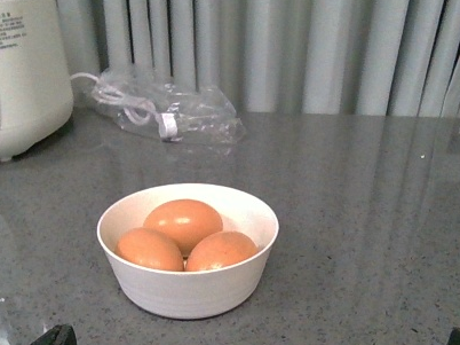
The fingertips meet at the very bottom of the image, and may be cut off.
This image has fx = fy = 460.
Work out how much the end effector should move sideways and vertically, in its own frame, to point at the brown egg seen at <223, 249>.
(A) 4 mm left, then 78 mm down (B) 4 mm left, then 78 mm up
A
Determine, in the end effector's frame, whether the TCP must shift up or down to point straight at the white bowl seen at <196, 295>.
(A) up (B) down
B
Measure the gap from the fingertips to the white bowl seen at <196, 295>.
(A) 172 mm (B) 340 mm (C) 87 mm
A
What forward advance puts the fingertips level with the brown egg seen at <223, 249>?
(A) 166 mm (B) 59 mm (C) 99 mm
A
